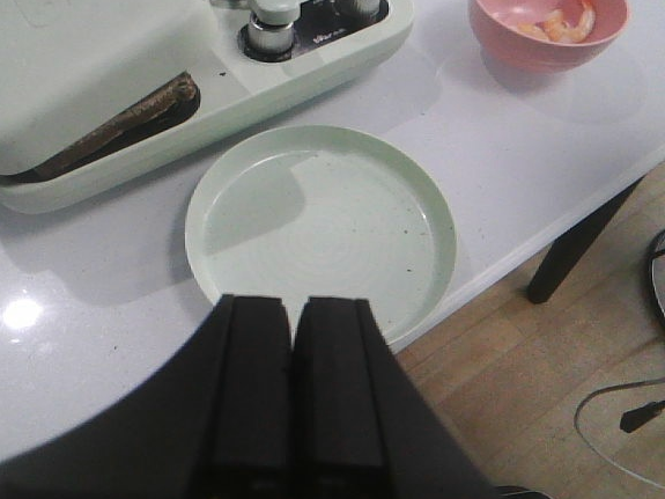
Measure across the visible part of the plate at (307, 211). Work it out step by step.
Physical size: about 18.4 cm
Opposite edges: (190, 204), (455, 251)
Size in pixels = sqrt((455 - 190)^2 + (251 - 204)^2) = 269 px
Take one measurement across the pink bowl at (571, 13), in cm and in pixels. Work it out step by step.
Physical size: about 13.3 cm
Opposite edges: (470, 13), (628, 13)
Size in pixels = 628 - 470 = 158 px
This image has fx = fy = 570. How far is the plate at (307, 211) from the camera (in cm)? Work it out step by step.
Distance from the camera = focal length * physical size / size in pixels = 570 * 18.4 / 269 = 39.0 cm
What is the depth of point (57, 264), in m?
0.380
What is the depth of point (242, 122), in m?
0.414
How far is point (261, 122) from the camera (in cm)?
46.1
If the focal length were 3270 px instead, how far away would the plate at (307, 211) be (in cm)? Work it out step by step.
Distance from the camera = focal length * physical size / size in pixels = 3270 * 18.4 / 269 = 223.7 cm
